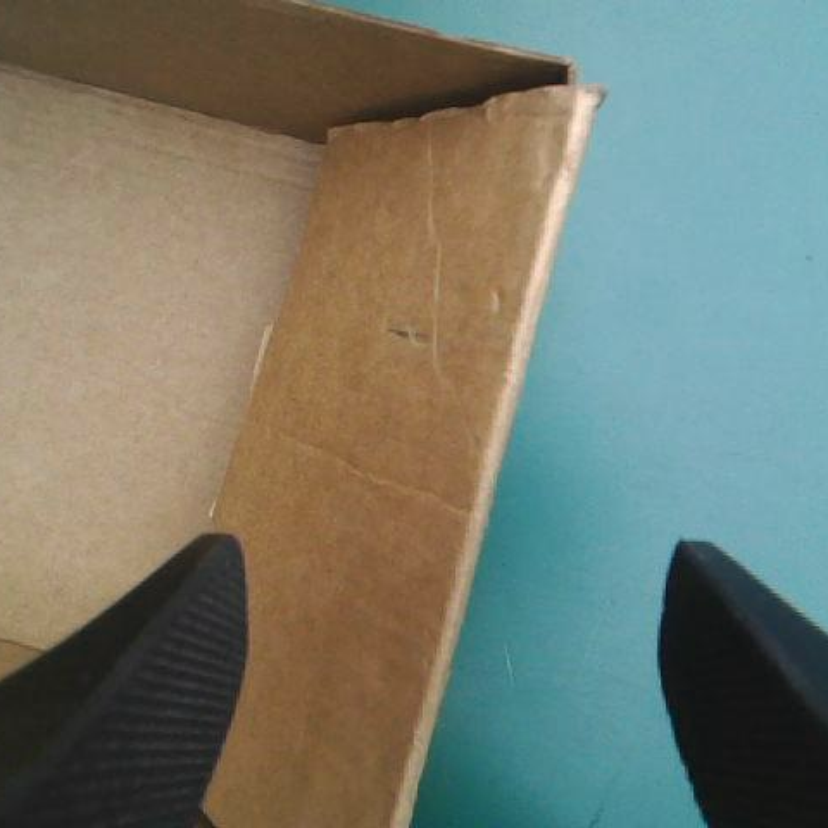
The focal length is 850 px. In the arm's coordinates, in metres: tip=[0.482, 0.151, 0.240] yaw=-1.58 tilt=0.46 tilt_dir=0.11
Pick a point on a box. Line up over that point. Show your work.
Box: pixel (226, 245)
Spot straight below the gripper: (461, 570)
Gap right in the picture ≈ -0.075 m
Gap up in the picture ≈ 0.081 m
Picture right, in the arm's axes = (cos(yaw), sin(yaw)) = (cos(-1.58), sin(-1.58)) = (-0.009, -1.000)
Picture up, in the arm's axes = (-sin(yaw), cos(yaw)) = (1.000, -0.009)
Move = gap right × picture right + gap up × picture up = -0.075 × (-0.009, -1.000) + 0.081 × (1.000, -0.009) = (0.082, 0.074) m
Target = tip + move = (0.482, 0.151) + (0.082, 0.074) = (0.564, 0.225) m
Length of the move = √(0.082² + 0.074²) = 0.110 m
Lined up before the move (within 0.02 m)? 0.110 ≥ 0.02, so no
